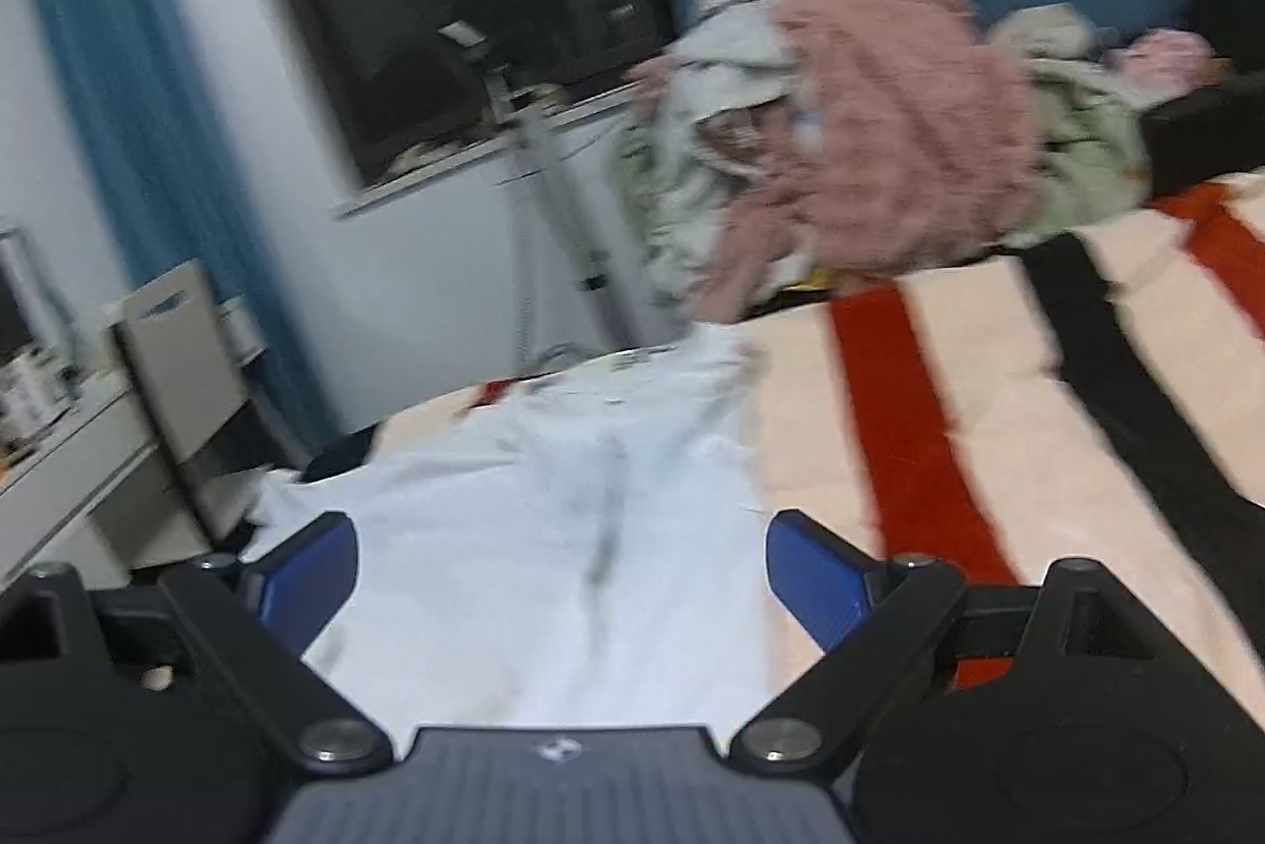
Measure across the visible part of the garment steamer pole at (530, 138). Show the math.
Actual span ≈ 74.3 cm
Opposite edges: (468, 23), (628, 316)
Apparent span = sqrt((628 - 468)^2 + (316 - 23)^2) = 334 px
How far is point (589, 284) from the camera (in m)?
1.627
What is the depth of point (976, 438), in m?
0.508
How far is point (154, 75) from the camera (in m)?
1.748
